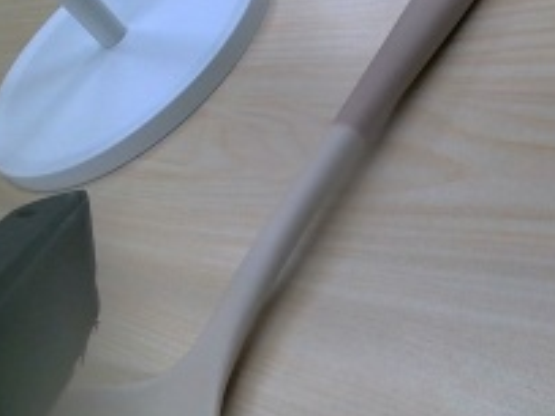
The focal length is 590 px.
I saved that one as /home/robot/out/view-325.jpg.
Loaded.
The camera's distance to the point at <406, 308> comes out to 7 in.
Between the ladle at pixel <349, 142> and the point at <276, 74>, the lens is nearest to the ladle at pixel <349, 142>.
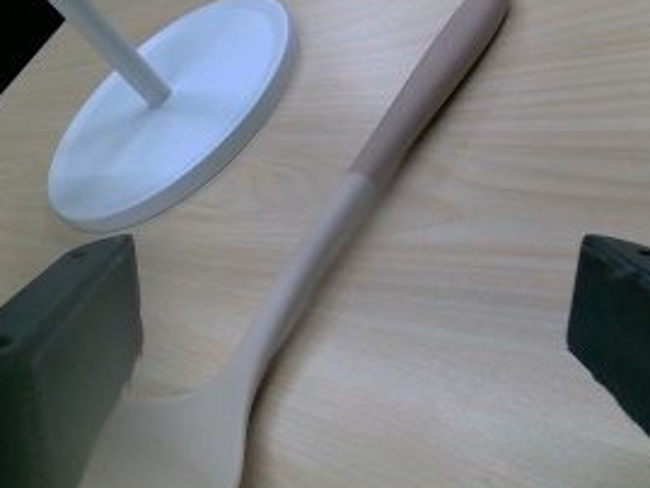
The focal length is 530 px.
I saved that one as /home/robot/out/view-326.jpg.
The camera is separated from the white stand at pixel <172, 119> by 13 in.
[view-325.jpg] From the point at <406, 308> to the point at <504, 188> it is 2 in.
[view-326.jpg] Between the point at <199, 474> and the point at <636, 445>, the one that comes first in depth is the point at <636, 445>.
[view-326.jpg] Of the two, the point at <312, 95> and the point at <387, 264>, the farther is the point at <312, 95>.
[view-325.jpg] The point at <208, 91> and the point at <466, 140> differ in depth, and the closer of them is the point at <466, 140>.
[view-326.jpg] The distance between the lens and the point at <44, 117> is 19 in.
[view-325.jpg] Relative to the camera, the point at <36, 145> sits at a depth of 13 in.
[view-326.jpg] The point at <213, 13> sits 16 in from the camera.
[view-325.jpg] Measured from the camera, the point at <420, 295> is 7 in away.
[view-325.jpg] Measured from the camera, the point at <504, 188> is 7 in away.
